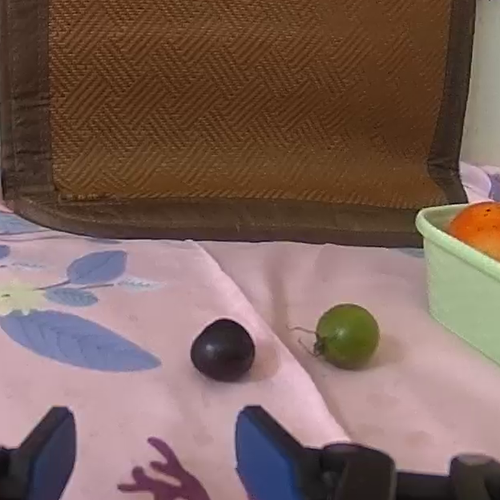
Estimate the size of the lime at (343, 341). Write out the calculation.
Actual size ≈ 2.8 cm
Edge pixels: (332, 364), (361, 307)
Apparent size = √((361 − 332)² + (364 − 307)²) = 64 px
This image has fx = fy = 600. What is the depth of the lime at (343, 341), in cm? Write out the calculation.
Distance = focal length × actual size / apparent size = 600 × 2.8 / 64 = 26.2 cm
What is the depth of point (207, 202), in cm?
40.7
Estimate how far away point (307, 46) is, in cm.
41.8
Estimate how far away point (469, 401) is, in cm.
24.3
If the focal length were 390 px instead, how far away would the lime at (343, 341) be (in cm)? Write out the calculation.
Distance = focal length × actual size / apparent size = 390 × 2.8 / 64 = 17.1 cm
